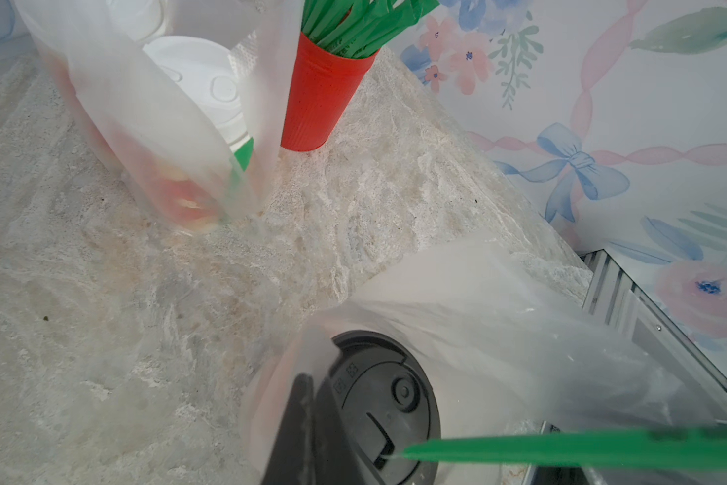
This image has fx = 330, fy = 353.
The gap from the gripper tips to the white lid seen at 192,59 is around 19.1 cm.
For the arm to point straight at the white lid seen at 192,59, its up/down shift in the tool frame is 6.7 cm up.
